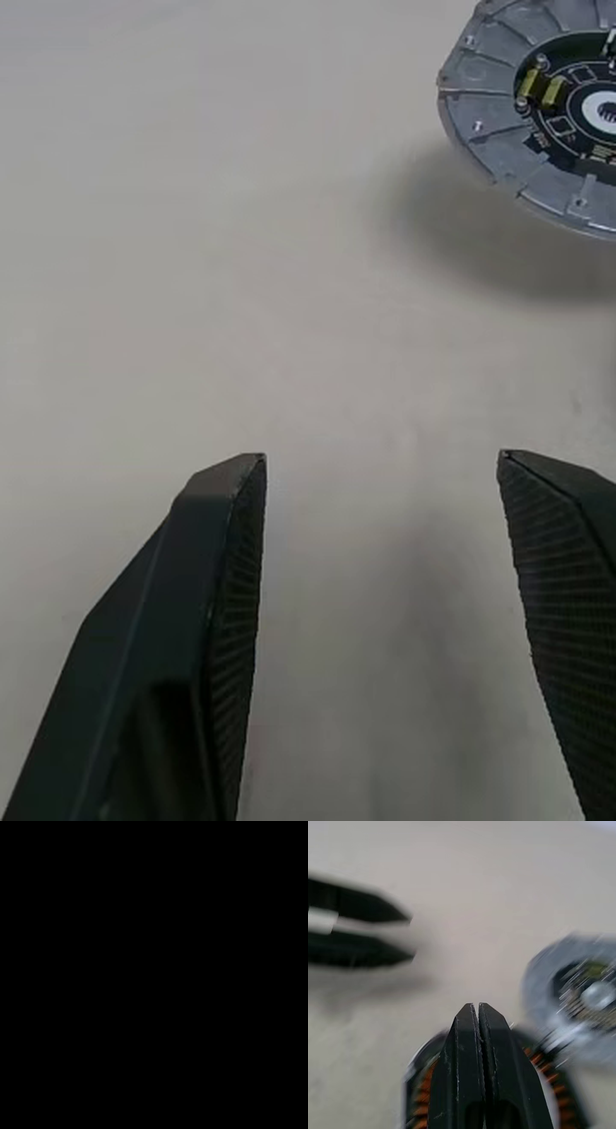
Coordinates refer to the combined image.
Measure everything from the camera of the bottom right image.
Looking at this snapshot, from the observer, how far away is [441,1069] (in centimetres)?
6.8

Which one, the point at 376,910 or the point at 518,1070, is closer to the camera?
the point at 518,1070

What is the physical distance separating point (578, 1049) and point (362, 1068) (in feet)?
0.415

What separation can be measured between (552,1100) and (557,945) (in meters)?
0.098

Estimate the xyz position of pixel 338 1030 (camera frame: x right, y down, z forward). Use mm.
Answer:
(-84, 38, 171)

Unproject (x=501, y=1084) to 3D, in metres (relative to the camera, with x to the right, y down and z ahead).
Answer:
(0.009, 0.026, 0.061)

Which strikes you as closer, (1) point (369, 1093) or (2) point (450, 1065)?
(2) point (450, 1065)

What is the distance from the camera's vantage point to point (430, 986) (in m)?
0.196

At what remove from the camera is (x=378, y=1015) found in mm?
180

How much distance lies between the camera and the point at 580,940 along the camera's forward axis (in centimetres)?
17.7

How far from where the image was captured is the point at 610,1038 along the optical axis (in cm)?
14.4

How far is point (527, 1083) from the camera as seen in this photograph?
2.49 inches

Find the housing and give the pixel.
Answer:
[426, 1091]

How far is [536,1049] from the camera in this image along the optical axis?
145 mm

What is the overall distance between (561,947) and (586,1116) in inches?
4.00

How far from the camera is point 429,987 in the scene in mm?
195

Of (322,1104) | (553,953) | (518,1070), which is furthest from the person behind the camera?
(553,953)

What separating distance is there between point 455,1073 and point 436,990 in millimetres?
132

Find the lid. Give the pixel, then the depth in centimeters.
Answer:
(595, 1001), 15.8 centimeters
